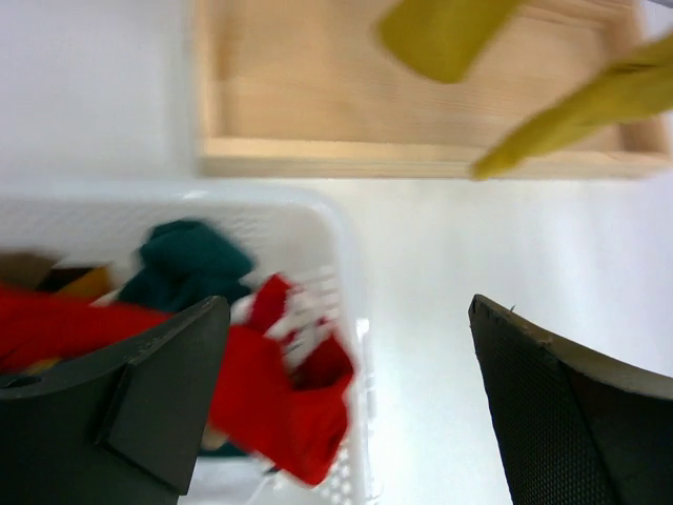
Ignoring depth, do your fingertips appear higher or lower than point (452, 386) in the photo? higher
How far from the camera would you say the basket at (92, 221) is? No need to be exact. 25 cm
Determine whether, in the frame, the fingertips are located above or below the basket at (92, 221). below
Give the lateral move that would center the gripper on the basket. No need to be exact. left by 16 cm
